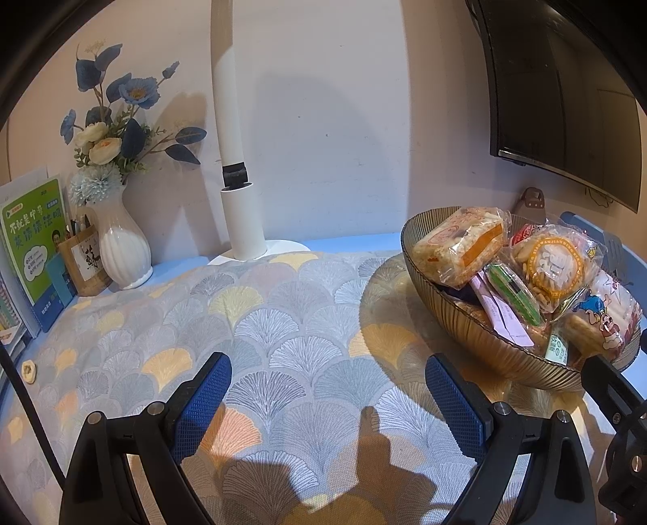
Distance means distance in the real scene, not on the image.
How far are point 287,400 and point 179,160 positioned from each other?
349mm

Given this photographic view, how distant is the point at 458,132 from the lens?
0.318 meters

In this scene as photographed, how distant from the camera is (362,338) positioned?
0.205m

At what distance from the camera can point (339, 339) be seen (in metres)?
0.207

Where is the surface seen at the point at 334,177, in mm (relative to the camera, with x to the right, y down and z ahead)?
(16, -165, 358)

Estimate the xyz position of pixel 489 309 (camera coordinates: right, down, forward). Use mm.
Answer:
(106, 16, 133)

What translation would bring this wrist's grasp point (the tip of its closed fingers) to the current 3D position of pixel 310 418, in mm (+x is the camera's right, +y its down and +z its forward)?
(-8, 54, 16)

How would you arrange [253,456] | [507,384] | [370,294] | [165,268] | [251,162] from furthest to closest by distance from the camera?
[165,268]
[251,162]
[370,294]
[507,384]
[253,456]

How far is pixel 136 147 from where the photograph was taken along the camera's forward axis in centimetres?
23.6

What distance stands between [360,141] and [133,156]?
34.1 centimetres

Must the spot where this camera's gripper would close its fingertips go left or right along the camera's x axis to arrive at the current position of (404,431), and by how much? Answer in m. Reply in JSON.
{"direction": "right", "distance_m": 0.051}

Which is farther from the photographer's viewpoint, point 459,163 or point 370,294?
point 459,163

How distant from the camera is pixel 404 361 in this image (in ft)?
0.589

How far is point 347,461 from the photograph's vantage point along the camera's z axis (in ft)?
0.394

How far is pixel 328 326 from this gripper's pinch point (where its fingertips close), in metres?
0.089

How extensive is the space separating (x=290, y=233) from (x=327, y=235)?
6.1 centimetres

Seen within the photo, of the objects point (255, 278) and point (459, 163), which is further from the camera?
point (459, 163)

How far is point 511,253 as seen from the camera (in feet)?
0.580

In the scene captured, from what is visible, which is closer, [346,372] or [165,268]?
[346,372]

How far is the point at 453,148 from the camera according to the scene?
13.17 inches

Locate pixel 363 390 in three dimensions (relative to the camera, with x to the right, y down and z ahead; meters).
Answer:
(0.028, 0.075, 0.162)

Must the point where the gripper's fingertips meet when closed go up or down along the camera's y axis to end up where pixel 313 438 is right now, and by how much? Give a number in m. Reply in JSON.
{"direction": "down", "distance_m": 0.062}

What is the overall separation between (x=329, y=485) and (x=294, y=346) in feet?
0.384

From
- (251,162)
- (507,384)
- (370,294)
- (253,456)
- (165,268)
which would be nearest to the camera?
(253,456)

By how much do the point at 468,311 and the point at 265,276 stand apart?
201 mm

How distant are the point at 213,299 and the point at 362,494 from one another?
0.223 meters

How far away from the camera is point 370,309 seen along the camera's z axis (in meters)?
0.235
